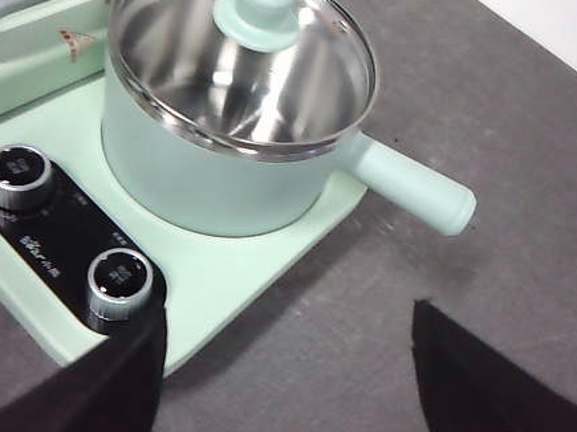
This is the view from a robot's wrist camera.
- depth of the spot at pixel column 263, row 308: 41.0 cm.
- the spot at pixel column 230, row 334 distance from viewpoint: 39.2 cm.
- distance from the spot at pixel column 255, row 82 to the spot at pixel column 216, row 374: 18.4 cm.
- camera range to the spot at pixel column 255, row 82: 37.7 cm.
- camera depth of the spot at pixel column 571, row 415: 8.1 cm.
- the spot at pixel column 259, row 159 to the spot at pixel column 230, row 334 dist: 13.8 cm.
